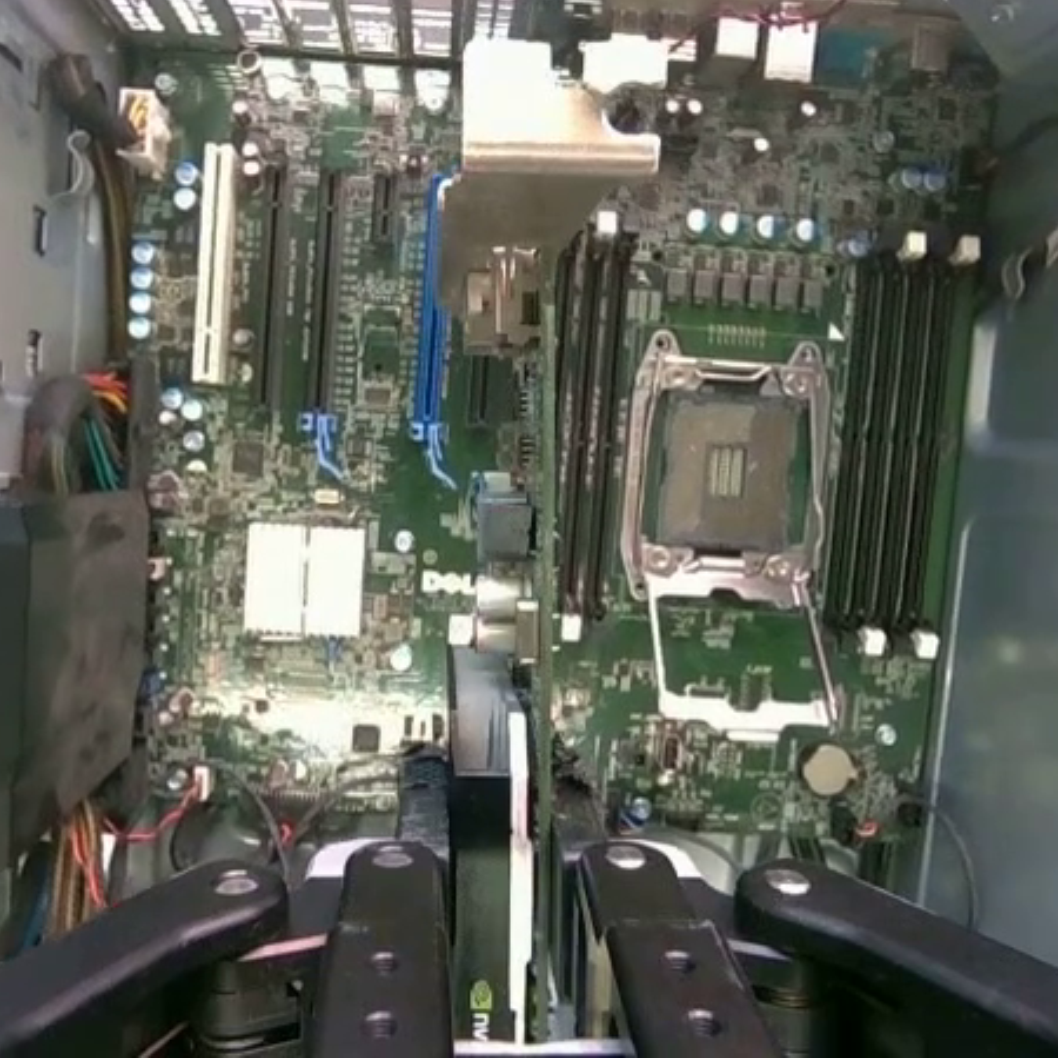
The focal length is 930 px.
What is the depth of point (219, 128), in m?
0.34
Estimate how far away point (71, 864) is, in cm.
29.1
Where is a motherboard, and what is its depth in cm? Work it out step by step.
Position in the image: (746, 365)
Edge pixels: (158, 403), (956, 443)
Apparent size = √((956 - 158)² + (443 - 403)²) = 799 px
Real size ≈ 30.5 cm
Depth = focal length · real size / apparent size = 930 · 30.5 / 799 = 35.5 cm
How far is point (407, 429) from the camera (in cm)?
35.3
